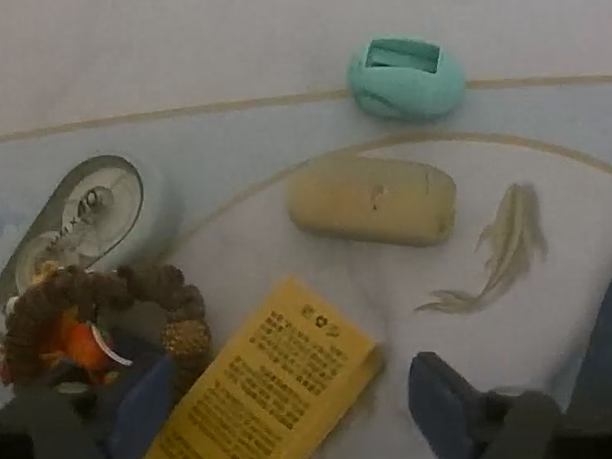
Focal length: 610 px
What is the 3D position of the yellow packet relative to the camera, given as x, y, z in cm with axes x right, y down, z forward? (0.0, 3.5, 14.9)
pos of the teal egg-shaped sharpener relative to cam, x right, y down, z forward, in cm (3.2, -4.7, 18.9)
